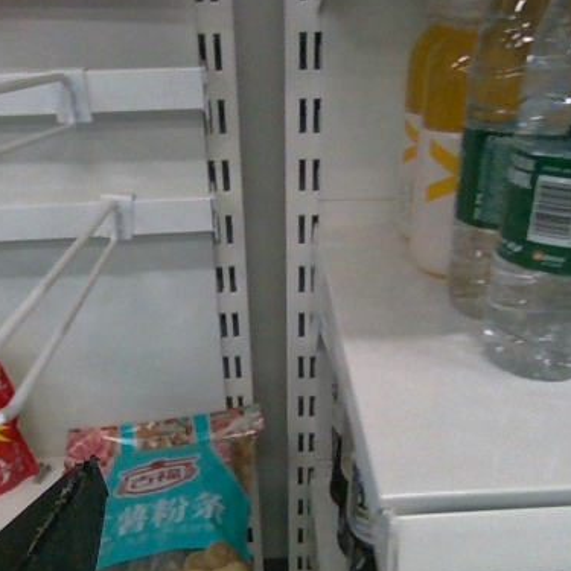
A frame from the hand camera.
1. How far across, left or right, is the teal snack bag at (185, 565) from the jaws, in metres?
0.093 metres to the left.
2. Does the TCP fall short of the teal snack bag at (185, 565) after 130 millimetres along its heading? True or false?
True.
